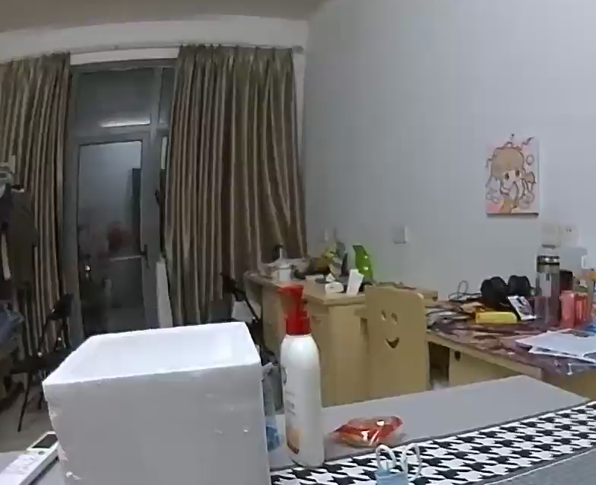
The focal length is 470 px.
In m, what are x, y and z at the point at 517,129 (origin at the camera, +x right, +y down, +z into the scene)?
(0.815, -0.482, 1.659)

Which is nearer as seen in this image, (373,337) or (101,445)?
(101,445)

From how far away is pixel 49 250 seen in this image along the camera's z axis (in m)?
3.488

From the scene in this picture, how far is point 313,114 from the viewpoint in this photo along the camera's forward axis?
3937mm

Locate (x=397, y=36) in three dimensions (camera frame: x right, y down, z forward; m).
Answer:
(0.512, -1.266, 2.595)

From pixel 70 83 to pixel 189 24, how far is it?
113.4 cm

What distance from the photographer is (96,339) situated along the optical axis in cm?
45.0

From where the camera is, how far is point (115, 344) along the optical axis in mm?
454

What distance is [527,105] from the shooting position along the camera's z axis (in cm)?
160.0

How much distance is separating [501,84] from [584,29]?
0.470 m

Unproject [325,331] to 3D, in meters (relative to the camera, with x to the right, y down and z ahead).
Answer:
(0.123, 0.395, 2.057)

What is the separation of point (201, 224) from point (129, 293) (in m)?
0.856

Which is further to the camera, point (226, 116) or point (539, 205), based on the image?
point (226, 116)

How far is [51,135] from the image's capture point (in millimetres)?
3511

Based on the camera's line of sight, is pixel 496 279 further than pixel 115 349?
Yes

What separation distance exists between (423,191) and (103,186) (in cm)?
278.8

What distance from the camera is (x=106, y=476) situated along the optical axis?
306mm

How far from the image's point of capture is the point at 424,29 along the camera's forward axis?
90.90 inches

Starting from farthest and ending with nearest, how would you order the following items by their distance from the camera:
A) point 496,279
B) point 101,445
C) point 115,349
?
point 496,279 → point 115,349 → point 101,445

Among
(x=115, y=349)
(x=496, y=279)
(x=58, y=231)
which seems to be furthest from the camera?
(x=58, y=231)

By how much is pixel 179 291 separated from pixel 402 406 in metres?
3.340

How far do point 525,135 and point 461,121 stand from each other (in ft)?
1.432

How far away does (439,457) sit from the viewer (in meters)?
0.470
